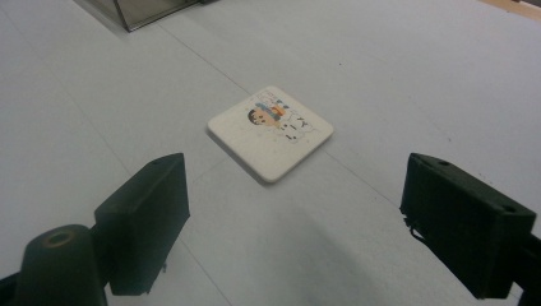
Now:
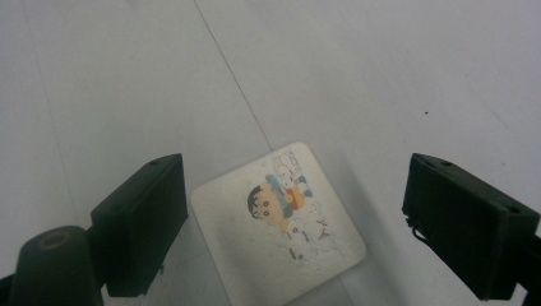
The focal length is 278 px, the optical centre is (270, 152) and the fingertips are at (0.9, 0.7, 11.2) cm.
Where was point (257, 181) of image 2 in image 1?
[250, 107]
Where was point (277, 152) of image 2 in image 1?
[257, 92]
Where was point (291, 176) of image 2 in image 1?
[272, 101]
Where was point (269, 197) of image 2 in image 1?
[262, 113]
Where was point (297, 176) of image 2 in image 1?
[276, 100]
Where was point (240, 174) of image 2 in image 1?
[237, 106]
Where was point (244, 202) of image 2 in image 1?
[246, 118]
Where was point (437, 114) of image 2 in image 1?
[346, 64]
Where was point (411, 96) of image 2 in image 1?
[328, 58]
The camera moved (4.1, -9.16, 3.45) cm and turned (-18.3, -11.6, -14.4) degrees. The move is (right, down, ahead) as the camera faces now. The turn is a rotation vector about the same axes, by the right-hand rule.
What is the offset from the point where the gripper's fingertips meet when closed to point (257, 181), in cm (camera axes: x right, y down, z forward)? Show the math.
Match in image 1: (250, 107)
Lens distortion: small
With the camera's turn undone = (250, 107) rotated by (18.3, 11.6, 14.4) degrees = (333, 10)
Shift in y = 10 - 181 = -171 px
Pixels from centre = 10 - 152 = -142 px
Depth = (focal length * move down - pixels from centre * move ahead) / shift = (278 * (-9.16) - (-142) * 3.45) / (-171) = (-2546.48 - (-489.9)) / (-171) = -2056.58 / (-171) = 12.0 cm
Right of the camera = (x - centre x) * depth / focal length = (257 - 270) * 12.0 / 278 = -0.6 cm
Down from the camera = (y - centre y) * depth / focal length = (181 - 152) * 12.0 / 278 = 1.3 cm
Offset = (right, down, depth) - fingertips = (-0.6, 1.3, 12.0) - (0.9, 0.7, 11.2) = (-1.5, 0.6, 0.8) cm
Between the fingers? maybe
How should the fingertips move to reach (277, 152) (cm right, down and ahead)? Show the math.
Match in image 1: (257, 92)
Lens distortion: small
With the camera's turn undone = (257, 92) rotated by (18.3, 11.6, 14.4) degrees = (346, -7)
Shift in y = -7 - 152 = -159 px
Pixels from centre = -7 - 152 = -159 px
Depth = (focal length * move down - pixels from centre * move ahead) / shift = (278 * (-9.16) - (-159) * 3.45) / (-159) = (-2546.48 - (-548.55)) / (-159) = -1997.93 / (-159) = 12.6 cm
Right of the camera = (x - centre x) * depth / focal length = (277 - 270) * 12.6 / 278 = 0.3 cm
Down from the camera = (y - centre y) * depth / focal length = (152 - 152) * 12.6 / 278 = 0.0 cm
Offset = (right, down, depth) - fingertips = (0.3, 0.0, 12.6) - (0.9, 0.7, 11.2) = (-0.6, -0.7, 1.4) cm
Between the fingers? no
